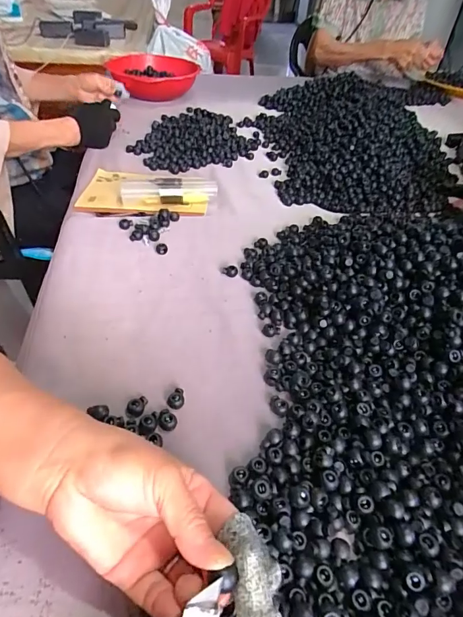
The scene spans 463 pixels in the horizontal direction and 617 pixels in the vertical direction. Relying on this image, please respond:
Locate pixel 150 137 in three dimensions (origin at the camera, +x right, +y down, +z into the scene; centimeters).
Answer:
(-17.9, -37.9, 86.4)

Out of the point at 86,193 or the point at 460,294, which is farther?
the point at 86,193

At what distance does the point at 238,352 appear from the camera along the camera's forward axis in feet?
1.395

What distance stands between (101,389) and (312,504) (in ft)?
0.705

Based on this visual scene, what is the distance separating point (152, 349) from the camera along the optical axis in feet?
1.377

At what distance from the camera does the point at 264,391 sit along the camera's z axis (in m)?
0.390

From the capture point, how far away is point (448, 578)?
0.268 metres

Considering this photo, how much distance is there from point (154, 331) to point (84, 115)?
675mm

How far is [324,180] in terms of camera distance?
0.728 metres

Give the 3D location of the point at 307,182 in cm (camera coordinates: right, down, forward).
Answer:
(14.1, -23.6, 72.9)

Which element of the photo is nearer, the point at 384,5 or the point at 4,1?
the point at 384,5

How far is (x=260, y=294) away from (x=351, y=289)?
10.9 centimetres

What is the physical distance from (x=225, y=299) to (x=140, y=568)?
0.311 m

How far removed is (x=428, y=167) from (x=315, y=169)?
271mm

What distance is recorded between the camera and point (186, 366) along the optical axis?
1.339 feet

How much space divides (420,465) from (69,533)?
0.277m

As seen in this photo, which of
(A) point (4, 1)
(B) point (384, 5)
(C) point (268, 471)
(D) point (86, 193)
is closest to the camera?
(C) point (268, 471)

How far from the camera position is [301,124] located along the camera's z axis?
37.33 inches

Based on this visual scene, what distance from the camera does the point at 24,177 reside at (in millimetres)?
808

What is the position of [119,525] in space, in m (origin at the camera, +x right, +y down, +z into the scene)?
(-0.067, 0.130, 0.234)

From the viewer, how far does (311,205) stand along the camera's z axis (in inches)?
27.22

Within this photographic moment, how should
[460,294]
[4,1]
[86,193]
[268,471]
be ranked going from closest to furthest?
[268,471] < [460,294] < [86,193] < [4,1]

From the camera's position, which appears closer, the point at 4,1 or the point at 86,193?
the point at 86,193
